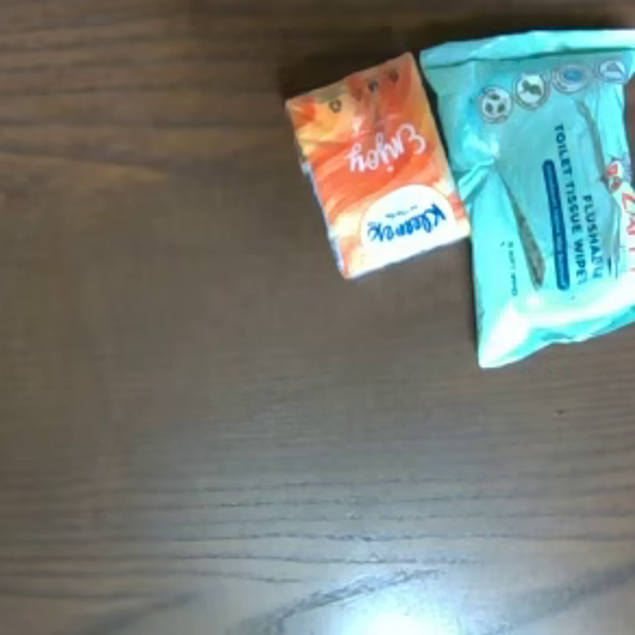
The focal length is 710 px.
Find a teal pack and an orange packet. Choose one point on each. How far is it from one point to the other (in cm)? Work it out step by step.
Teal pack: pixel (573, 270), depth: about 25.8 cm
Orange packet: pixel (364, 120), depth: about 27.1 cm
Gap across the image: about 9.6 cm
Depth gap = 27.1 - 25.8 = 1.3 cm
Distance = sqrt(gap across the image^2 + depth gap^2) = sqrt(9.6^2 + 1.3^2) = 9.7 cm
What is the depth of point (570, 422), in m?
0.300
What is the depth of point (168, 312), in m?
0.309
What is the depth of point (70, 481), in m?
0.313
